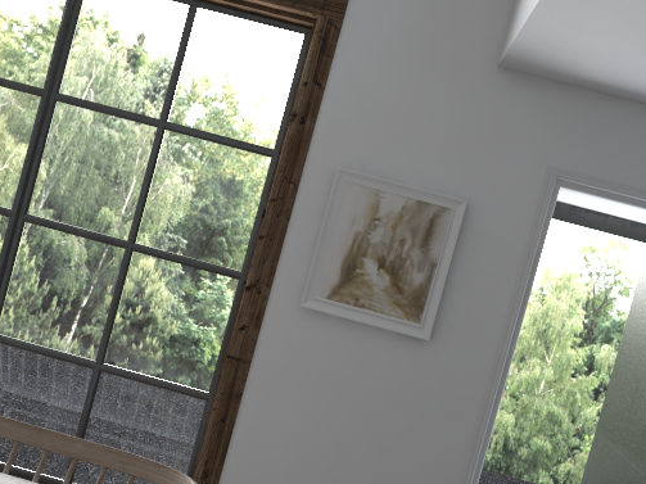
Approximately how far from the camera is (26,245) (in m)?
3.93

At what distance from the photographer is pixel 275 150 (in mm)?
3879

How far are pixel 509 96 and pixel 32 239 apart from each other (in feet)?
5.55

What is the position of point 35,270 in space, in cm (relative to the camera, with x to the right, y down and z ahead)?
(-100, 10, 393)

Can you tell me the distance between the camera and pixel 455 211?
3.69 meters

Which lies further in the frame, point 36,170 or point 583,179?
point 36,170

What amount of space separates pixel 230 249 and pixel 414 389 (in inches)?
31.0

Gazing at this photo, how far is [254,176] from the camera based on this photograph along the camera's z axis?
3886 mm

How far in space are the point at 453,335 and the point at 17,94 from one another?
1.72m

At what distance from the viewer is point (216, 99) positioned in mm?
3895

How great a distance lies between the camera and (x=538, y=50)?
3289 millimetres

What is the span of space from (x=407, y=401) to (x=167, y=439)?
851mm

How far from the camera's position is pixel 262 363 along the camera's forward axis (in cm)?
374

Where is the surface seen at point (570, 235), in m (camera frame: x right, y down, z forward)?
(0.93, -0.02, 4.28)

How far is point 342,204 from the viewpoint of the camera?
12.2ft

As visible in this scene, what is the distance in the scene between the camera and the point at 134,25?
3911 millimetres

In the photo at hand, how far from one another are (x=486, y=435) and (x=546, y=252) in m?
0.88

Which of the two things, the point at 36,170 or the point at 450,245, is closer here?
the point at 450,245

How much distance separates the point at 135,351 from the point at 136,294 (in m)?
0.20

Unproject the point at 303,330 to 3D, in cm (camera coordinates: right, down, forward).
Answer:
(-6, 29, 373)
